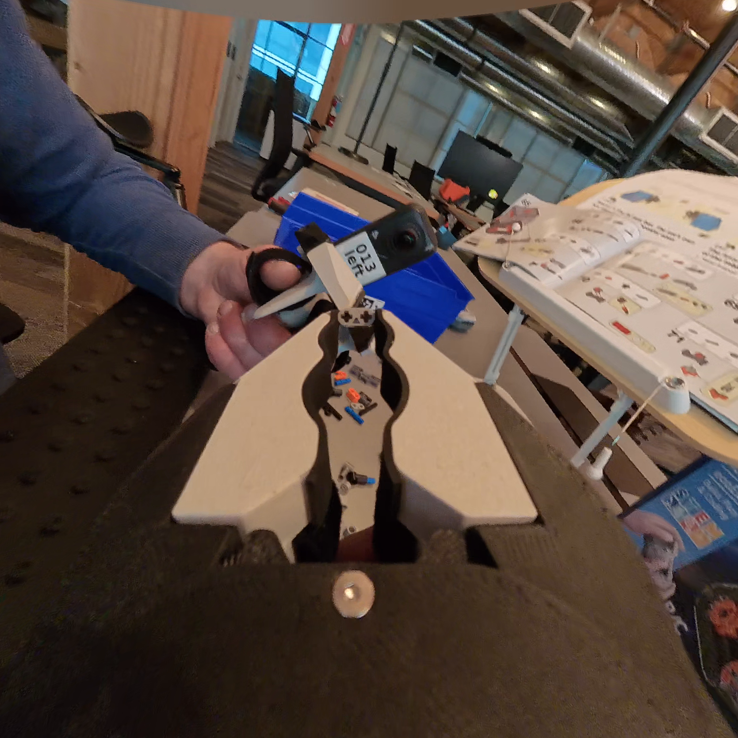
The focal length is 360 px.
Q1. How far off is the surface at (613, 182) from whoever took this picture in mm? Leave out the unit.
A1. 452

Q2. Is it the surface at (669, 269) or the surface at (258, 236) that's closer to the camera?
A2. surface at (669, 269)

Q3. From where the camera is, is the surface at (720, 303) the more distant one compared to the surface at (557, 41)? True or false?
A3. false

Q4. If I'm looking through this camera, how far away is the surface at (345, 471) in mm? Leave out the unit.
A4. 299

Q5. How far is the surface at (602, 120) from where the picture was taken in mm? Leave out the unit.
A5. 4863

